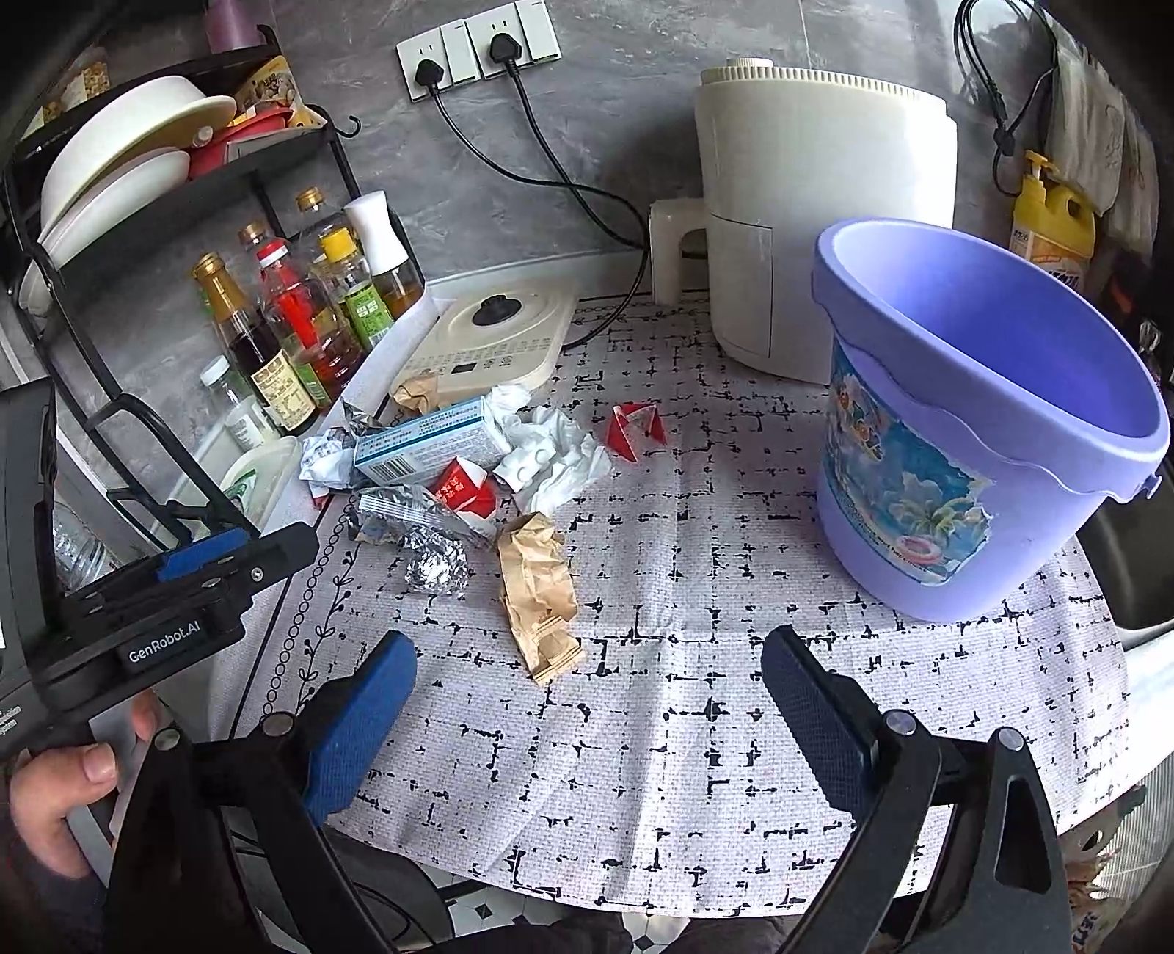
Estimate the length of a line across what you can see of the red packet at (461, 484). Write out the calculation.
Physical span ≈ 4.6 cm
Endpoints: (444, 469), (492, 513)
Span in pixels = sqrt((492 - 444)^2 + (513 - 469)^2) = 65 px
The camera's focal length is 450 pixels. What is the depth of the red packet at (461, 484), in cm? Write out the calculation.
Depth = focal length * physical span / span in pixels = 450 * 4.6 / 65 = 31.8 cm
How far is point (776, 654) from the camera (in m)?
0.103
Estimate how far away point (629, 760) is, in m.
0.194
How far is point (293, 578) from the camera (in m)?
0.312
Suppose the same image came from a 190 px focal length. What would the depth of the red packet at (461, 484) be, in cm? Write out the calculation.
Depth = focal length * physical span / span in pixels = 190 * 4.6 / 65 = 13.4 cm
